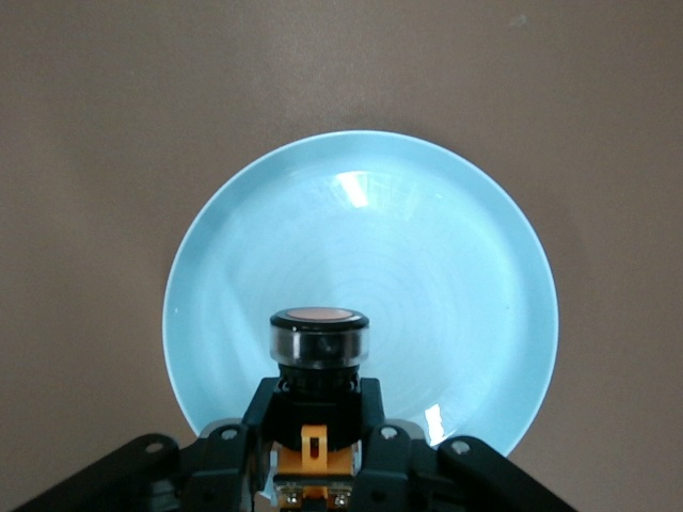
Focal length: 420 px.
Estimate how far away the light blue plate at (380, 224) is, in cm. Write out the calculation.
Real span ~ 18.0 cm
Edges: (171, 274), (556, 300)
Span in pixels = sqrt((556 - 171)**2 + (300 - 274)**2) = 386 px
Depth = focal length * real span / span in pixels = 420 * 18.0 / 386 = 19.6 cm
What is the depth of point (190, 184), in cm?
20.6
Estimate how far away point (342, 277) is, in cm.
20.7
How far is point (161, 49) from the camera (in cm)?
20.1
